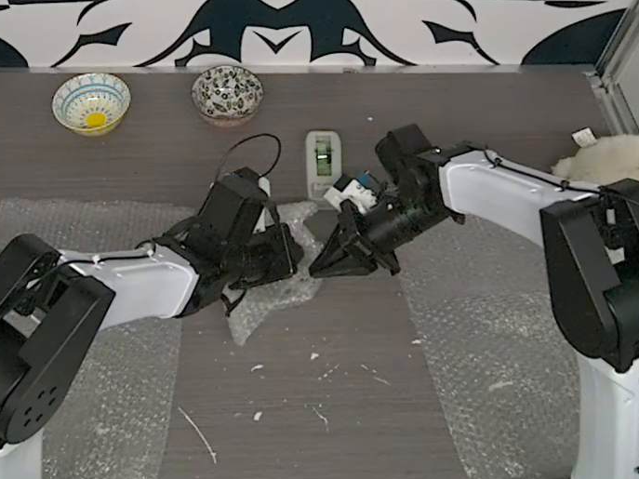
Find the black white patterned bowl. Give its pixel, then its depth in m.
(226, 96), 1.164 m
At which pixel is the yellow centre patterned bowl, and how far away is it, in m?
(92, 105), 1.163 m
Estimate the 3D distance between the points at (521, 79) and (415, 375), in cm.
60.0
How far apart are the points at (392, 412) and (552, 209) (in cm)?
40.5
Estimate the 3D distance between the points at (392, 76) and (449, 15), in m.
0.141
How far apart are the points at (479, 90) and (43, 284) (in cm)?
91.2
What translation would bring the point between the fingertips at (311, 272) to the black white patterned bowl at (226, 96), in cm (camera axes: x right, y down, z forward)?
-11.8, -24.7, 24.2
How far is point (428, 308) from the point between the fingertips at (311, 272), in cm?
17.2
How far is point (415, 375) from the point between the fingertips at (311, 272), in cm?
18.2
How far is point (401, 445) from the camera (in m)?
0.841
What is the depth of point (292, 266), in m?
0.843
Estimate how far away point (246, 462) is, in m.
0.826
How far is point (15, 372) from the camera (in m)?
0.492
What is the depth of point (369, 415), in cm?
86.4
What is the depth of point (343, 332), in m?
0.932
